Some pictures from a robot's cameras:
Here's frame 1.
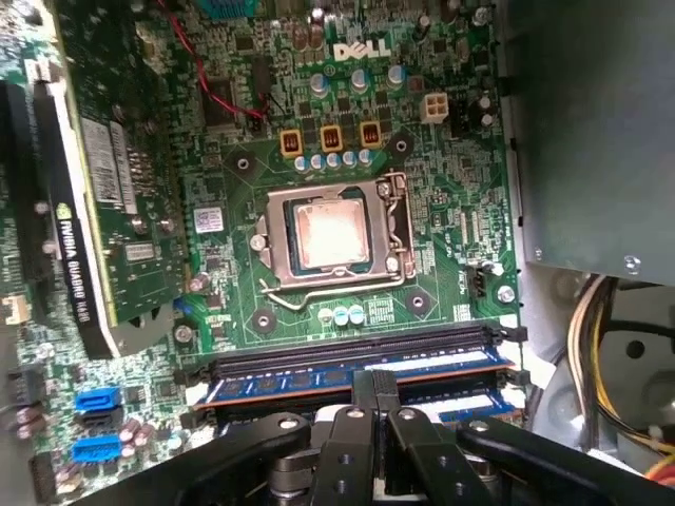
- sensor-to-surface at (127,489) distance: 7.8 centimeters
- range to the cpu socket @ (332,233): 19.5 centimeters
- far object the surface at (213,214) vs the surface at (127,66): the surface at (213,214)
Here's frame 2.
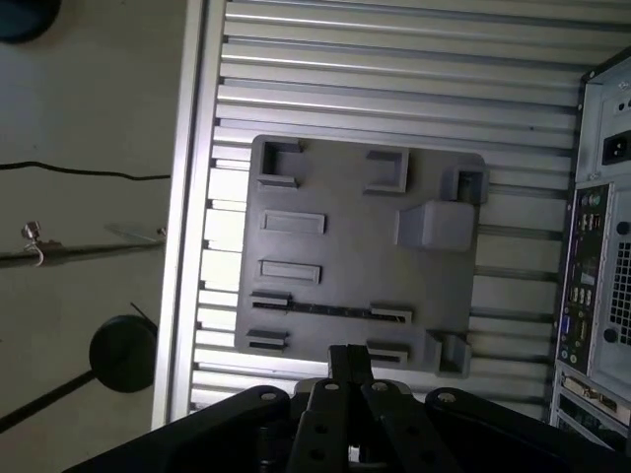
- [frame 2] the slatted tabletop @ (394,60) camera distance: 36.6 centimeters
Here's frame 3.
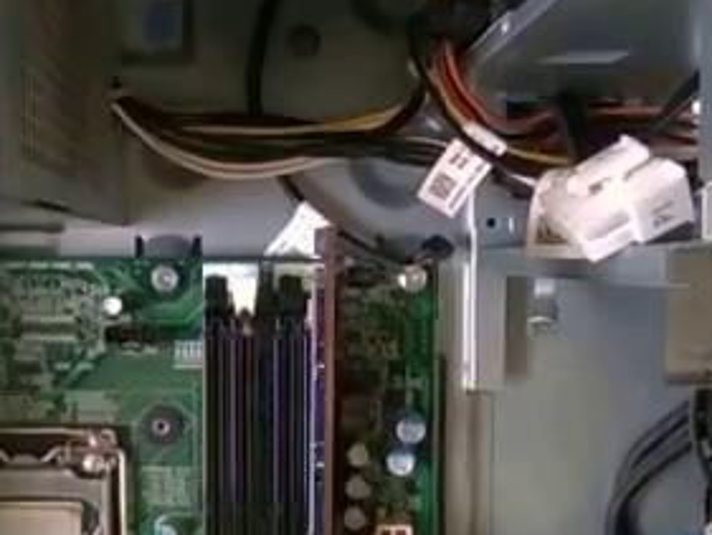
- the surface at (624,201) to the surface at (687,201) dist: 1.1 centimeters
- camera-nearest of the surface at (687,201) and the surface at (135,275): the surface at (687,201)
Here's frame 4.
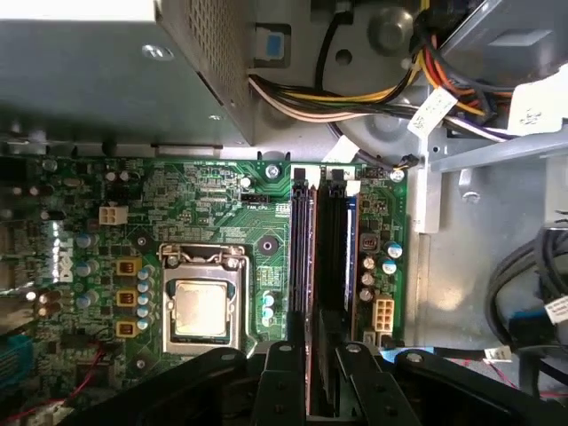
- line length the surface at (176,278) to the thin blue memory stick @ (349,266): 10.0 centimeters
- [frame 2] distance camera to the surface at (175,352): 38.1 centimeters
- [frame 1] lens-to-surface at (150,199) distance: 16.2 centimeters
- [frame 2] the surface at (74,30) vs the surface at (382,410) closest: the surface at (382,410)
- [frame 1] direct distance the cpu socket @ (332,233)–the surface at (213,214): 5.7 centimeters
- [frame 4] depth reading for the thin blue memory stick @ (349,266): 18.4 centimeters
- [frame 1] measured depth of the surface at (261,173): 19.6 centimeters
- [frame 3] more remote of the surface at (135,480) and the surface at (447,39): the surface at (135,480)
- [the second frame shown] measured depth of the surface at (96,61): 117.4 centimeters
